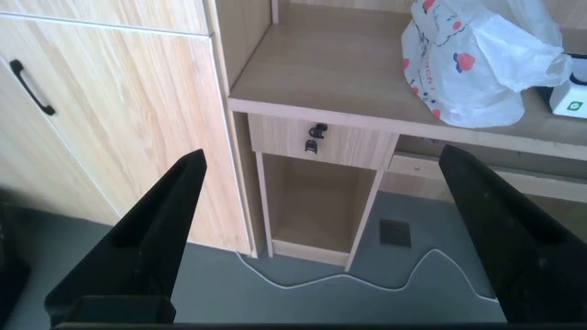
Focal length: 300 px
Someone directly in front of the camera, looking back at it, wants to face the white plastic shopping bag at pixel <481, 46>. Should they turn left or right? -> Left.
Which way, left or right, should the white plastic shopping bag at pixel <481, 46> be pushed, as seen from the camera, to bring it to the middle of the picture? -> Left.
